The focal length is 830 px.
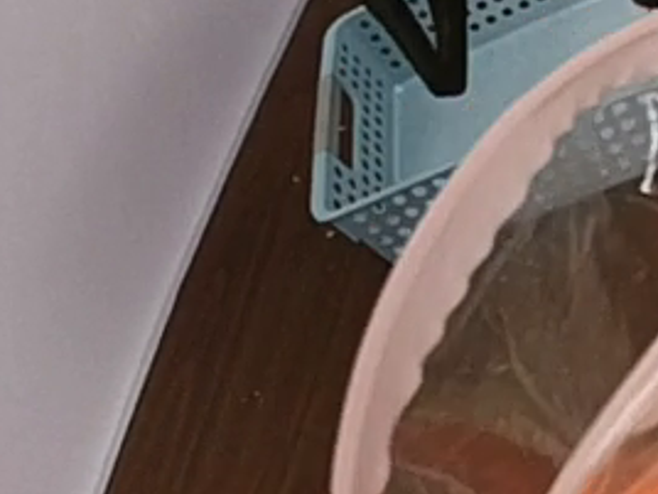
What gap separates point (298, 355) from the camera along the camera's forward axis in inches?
23.47

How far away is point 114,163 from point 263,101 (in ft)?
0.553

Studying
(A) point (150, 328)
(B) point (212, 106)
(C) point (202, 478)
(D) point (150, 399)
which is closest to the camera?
(C) point (202, 478)

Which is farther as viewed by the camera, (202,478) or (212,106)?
(212,106)

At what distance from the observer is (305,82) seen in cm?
79.0

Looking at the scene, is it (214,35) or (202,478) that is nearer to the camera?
(202,478)

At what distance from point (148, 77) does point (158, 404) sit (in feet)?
0.987

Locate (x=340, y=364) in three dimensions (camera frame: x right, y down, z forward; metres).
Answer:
(0.007, 0.081, 0.568)

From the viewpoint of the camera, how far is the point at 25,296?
65.1 cm

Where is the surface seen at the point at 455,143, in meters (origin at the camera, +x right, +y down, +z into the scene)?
(0.094, -0.077, 0.610)

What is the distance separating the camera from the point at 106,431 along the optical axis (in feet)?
2.296

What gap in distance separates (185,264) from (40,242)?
148 millimetres

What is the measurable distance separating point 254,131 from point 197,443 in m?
0.315

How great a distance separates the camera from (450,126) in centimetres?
62.3

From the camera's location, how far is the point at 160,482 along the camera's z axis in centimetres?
61.8

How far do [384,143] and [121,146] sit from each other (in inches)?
9.83

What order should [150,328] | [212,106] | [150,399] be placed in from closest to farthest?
[150,399] < [150,328] < [212,106]

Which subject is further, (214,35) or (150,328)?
(214,35)

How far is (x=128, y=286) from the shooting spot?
0.730 metres

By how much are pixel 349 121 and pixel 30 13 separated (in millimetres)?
299

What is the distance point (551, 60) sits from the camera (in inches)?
23.38

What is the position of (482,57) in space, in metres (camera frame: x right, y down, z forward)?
(0.121, -0.152, 0.642)

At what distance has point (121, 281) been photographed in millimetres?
723
